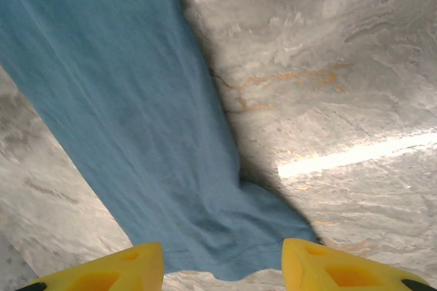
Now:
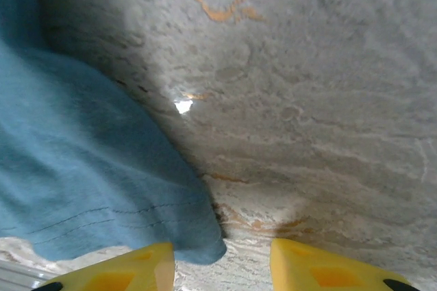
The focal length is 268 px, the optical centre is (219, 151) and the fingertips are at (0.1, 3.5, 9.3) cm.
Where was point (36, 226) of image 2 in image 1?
[222, 259]
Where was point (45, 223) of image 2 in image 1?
[226, 258]
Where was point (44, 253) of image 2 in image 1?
[226, 279]
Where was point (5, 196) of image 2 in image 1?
[206, 244]
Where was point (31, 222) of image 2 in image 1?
[219, 258]
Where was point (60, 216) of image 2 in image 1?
[234, 253]
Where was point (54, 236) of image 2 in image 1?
[231, 265]
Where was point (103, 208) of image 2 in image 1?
[256, 245]
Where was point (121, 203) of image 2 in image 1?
[267, 239]
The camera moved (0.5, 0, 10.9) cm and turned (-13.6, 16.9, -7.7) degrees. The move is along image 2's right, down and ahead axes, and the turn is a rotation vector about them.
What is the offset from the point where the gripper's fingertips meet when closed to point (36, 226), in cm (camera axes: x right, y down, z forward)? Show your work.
In image 1: (222, 259)
Lens distortion: small
Corrected for the turn = (222, 259) rotated by (13.6, -16.9, 7.7) degrees = (133, 188)
Disparity in x = 133 − 36 = 97 px
Pixels from centre = 133 − 219 = -86 px
Depth = (focal length × move right − pixels from centre × move ahead) / disparity = (268 × 0.5 − (-86) × 10.9) / 97 = (134 − (-937.4)) / 97 = 1071.4 / 97 = 11.0 cm
Right of the camera = (x − centre x) × depth / focal length = (36 − 219) × 11.0 / 268 = -7.5 cm
Down from the camera = (y − centre y) × depth / focal length = (226 − 151) × 11.0 / 268 = 3.1 cm
From the fingertips = (right, down, depth) − fingertips = (-7.5, 3.1, 11.0) − (0.1, 3.5, 9.3) = (-7.6, -0.4, 1.7) cm
Between the fingers? no
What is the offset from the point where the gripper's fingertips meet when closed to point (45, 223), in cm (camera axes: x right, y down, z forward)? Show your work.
In image 1: (226, 258)
Lens distortion: small
Corrected for the turn = (226, 258) rotated by (13.6, -16.9, 7.7) degrees = (137, 187)
Disparity in x = 137 − 45 = 92 px
Pixels from centre = 137 − 219 = -82 px
Depth = (focal length × move right − pixels from centre × move ahead) / disparity = (268 × 0.5 − (-82) × 10.9) / 92 = (134 − (-893.8)) / 92 = 1027.8 / 92 = 11.2 cm
Right of the camera = (x − centre x) × depth / focal length = (45 − 219) × 11.2 / 268 = -7.3 cm
Down from the camera = (y − centre y) × depth / focal length = (223 − 151) × 11.2 / 268 = 3.0 cm
From the fingertips = (right, down, depth) − fingertips = (-7.3, 3.0, 11.2) − (0.1, 3.5, 9.3) = (-7.4, -0.5, 1.9) cm
Between the fingers? no
